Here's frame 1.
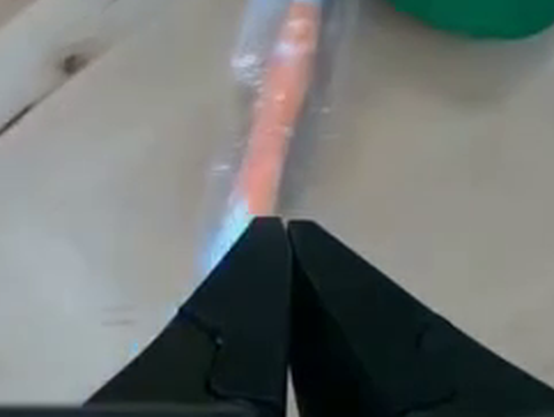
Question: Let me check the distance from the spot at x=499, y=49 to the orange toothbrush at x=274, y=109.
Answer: 0.056 meters

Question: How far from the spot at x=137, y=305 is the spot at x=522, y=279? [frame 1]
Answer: 0.098 meters

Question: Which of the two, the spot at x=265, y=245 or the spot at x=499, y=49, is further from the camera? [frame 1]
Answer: the spot at x=499, y=49

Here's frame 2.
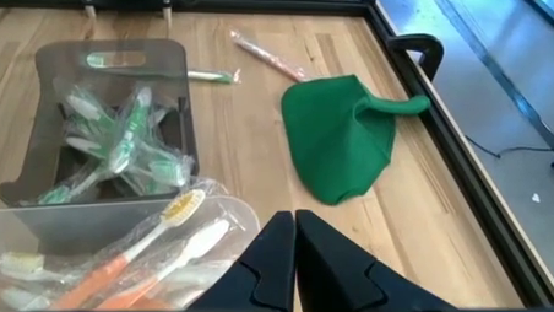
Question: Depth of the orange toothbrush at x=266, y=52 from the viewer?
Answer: 0.548 meters

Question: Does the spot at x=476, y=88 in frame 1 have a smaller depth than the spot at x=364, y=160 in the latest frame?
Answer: yep

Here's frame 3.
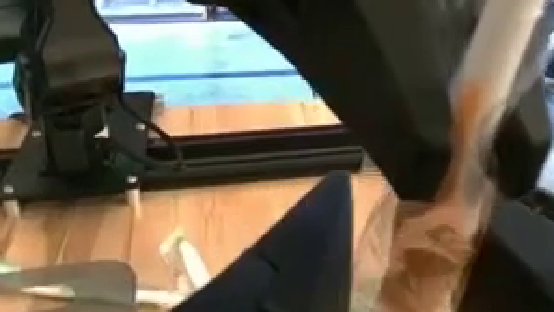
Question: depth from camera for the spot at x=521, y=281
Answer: 0.067 meters

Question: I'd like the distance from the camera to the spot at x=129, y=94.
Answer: 0.739 meters

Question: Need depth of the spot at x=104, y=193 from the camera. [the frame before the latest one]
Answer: 0.339 meters

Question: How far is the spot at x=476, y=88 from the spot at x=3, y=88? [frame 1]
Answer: 0.117 meters

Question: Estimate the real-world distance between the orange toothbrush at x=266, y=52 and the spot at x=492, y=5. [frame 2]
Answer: 2.966 meters

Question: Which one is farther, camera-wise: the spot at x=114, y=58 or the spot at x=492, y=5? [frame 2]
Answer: the spot at x=492, y=5

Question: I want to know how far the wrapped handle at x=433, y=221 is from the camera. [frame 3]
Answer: 0.083 meters

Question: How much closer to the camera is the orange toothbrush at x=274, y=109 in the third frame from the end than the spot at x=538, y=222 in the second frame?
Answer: 1.388 meters

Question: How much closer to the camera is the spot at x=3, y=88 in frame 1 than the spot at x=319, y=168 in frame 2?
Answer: 0.221 meters

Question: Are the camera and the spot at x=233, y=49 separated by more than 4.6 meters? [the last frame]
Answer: nope

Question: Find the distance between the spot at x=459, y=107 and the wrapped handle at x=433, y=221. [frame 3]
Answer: 0.017 meters

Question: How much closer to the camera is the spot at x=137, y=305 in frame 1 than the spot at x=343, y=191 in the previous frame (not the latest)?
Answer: 0.201 meters

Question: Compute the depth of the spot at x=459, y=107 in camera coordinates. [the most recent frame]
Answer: 0.076 meters

